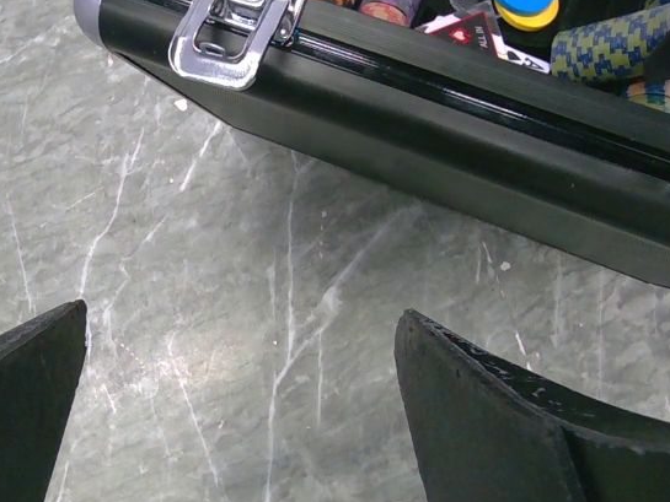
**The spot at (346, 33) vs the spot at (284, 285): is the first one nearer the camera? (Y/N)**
Y.

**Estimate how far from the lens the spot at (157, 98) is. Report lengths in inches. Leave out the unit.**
15.2

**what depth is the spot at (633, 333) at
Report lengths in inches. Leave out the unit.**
14.8

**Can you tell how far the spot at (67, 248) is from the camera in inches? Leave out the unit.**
13.8

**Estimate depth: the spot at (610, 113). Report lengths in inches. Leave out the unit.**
5.8

